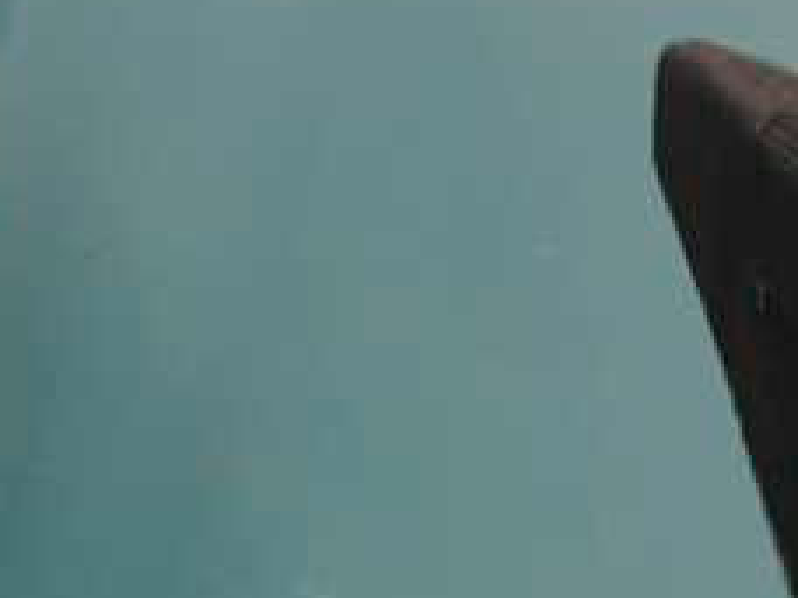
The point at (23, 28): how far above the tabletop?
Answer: 0.0 centimetres.
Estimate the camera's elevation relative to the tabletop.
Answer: 23.3 centimetres.
